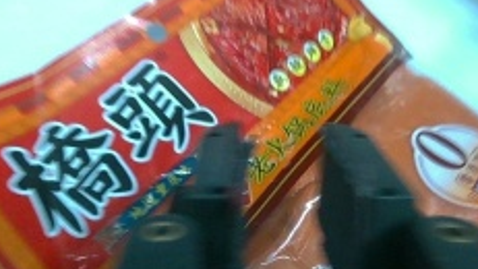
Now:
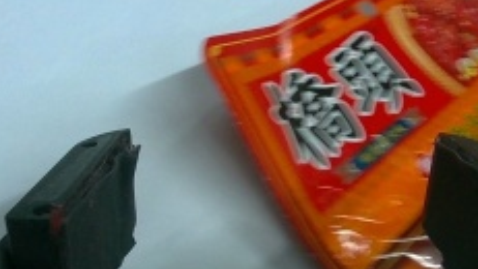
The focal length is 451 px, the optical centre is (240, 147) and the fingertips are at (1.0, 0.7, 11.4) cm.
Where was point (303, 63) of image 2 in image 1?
[65, 113]
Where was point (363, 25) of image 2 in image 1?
[147, 54]
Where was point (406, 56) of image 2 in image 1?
[200, 81]
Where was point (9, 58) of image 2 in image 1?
out of view
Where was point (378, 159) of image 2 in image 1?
[149, 212]
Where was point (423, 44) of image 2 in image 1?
[223, 63]
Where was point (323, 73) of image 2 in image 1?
[91, 120]
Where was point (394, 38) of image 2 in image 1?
[187, 62]
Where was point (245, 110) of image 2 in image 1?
out of view
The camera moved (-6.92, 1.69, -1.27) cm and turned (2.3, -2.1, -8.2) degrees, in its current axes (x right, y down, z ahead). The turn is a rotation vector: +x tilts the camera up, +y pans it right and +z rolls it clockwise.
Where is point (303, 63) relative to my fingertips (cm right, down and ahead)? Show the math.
Match in image 1: (65, 113)
Lens distortion: small
Corrected for the turn = (65, 113) rotated by (-2.3, 2.1, 8.2) degrees = (89, 108)
Disparity in x = 89 − 303 = -214 px
Pixels from centre = 89 − 240 = -151 px
Depth = (focal length × move right − pixels from centre × move ahead) / disparity = (451 × (-6.92) − (-151) × (-1.27)) / (-214) = (-3120.92 − 191.77) / (-214) = -3312.69 / (-214) = 15.5 cm
Right of the camera = (x − centre x) × depth / focal length = (303 − 240) × 15.5 / 451 = 2.2 cm
Down from the camera = (y − centre y) × depth / focal length = (63 − 147) × 15.5 / 451 = -2.9 cm
From the fingertips = (right, down, depth) − fingertips = (2.2, -2.9, 15.5) − (1.0, 0.7, 11.4) = (1.2, -3.6, 4.1) cm
Between the fingers? no
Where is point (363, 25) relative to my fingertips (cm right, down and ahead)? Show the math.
Match in image 1: (147, 54)
Lens distortion: small
Corrected for the turn = (147, 54) rotated by (-2.3, 2.1, 8.2) degrees = (177, 62)
Disparity in x = 177 − 363 = -186 px
Pixels from centre = 177 − 240 = -63 px
Depth = (focal length × move right − pixels from centre × move ahead) / disparity = (451 × (-6.92) − (-63) × (-1.27)) / (-186) = (-3120.92 − 80.01) / (-186) = -3200.93 / (-186) = 17.2 cm
Right of the camera = (x − centre x) × depth / focal length = (363 − 240) × 17.2 / 451 = 4.7 cm
Down from the camera = (y − centre y) × depth / focal length = (25 − 147) × 17.2 / 451 = -4.7 cm
From the fingertips = (right, down, depth) − fingertips = (4.7, -4.7, 17.2) − (1.0, 0.7, 11.4) = (3.7, -5.4, 5.8) cm
Between the fingers? no
